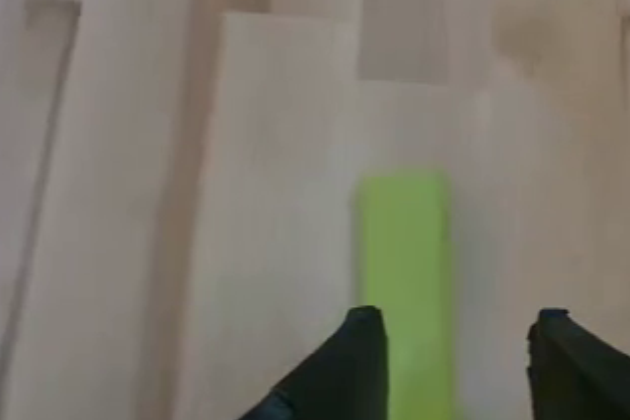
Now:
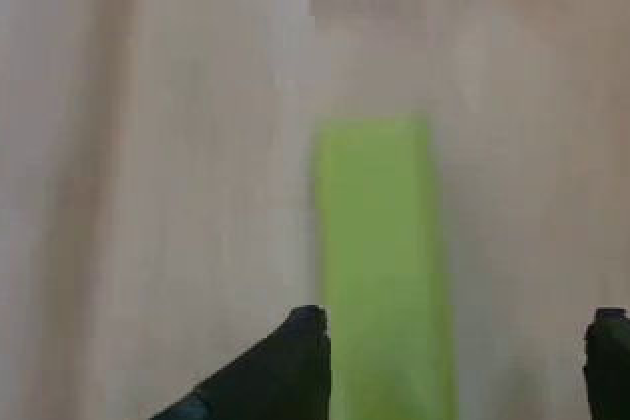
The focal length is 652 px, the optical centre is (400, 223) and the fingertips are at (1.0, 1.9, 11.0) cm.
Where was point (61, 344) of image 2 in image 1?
[162, 332]
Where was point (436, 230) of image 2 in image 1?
[449, 256]
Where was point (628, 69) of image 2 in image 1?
[610, 130]
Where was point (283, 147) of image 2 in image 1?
[334, 182]
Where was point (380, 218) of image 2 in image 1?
[408, 246]
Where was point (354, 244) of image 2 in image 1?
[387, 264]
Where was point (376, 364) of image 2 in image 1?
[398, 353]
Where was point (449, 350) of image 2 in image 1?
[452, 345]
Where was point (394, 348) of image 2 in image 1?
[411, 341]
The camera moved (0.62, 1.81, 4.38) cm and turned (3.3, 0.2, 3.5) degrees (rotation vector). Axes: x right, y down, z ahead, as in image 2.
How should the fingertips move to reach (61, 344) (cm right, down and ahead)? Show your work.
Match in image 1: (162, 332)
Lens distortion: small
Without the rotation = (162, 332) rotated by (-3.3, -0.2, -3.5) degrees = (165, 386)
Disparity in x = 165 - 61 = 104 px
Pixels from centre = 165 - 400 = -235 px
Depth = (focal length × move right - pixels from centre × move ahead) / disparity = (652 × 0.62 - (-235) × 4.38) / 104 = (404.24 - (-1029.3)) / 104 = 1433.54 / 104 = 13.8 cm
Right of the camera = (x - centre x) × depth / focal length = (61 - 400) × 13.8 / 652 = -7.2 cm
Down from the camera = (y - centre y) × depth / focal length = (344 - 223) × 13.8 / 652 = 2.6 cm
Offset = (right, down, depth) - fingertips = (-7.2, 2.6, 13.8) - (1.0, 1.9, 11.0) = (-8.2, 0.7, 2.8) cm
Is that point where the fingertips would close? no
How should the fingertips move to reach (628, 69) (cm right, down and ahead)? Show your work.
Match in image 1: (610, 130)
Lens distortion: small
Without the rotation = (610, 130) rotated by (-3.3, -0.2, -3.5) degrees = (601, 156)
Disparity in y = 156 - 69 = 87 px
Pixels from centre = 156 - 223 = -67 px
Depth = (focal length × move down - pixels from centre × move ahead) / disparity = (652 × 1.81 - (-67) × 4.38) / 87 = (1180.12 - (-293.46)) / 87 = 1473.58 / 87 = 16.9 cm
Right of the camera = (x - centre x) × depth / focal length = (628 - 400) × 16.9 / 652 = 5.9 cm
Down from the camera = (y - centre y) × depth / focal length = (69 - 223) × 16.9 / 652 = -4.0 cm
Offset = (right, down, depth) - fingertips = (5.9, -4.0, 16.9) - (1.0, 1.9, 11.0) = (4.9, -5.9, 5.9) cm
Is that point where the fingertips would close? no
